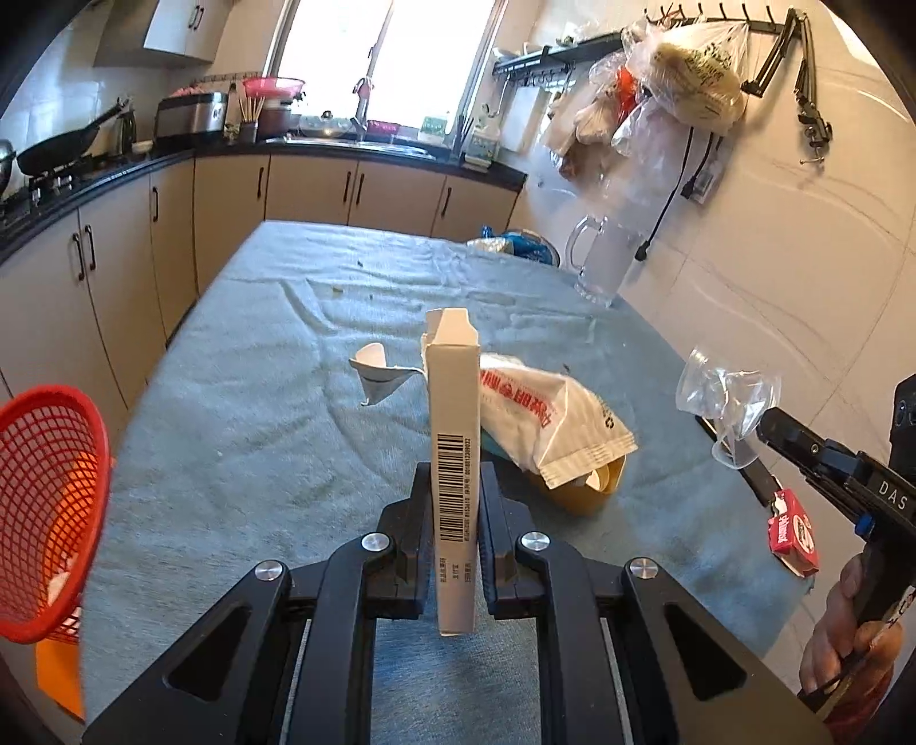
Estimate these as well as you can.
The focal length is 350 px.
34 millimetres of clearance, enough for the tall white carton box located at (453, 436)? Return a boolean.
true
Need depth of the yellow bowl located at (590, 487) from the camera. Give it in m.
The yellow bowl located at (590, 487) sits about 0.206 metres away.
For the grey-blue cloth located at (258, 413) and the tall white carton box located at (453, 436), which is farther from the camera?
Probably the grey-blue cloth.
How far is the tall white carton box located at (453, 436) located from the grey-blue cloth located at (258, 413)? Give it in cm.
roughly 17.6 centimetres
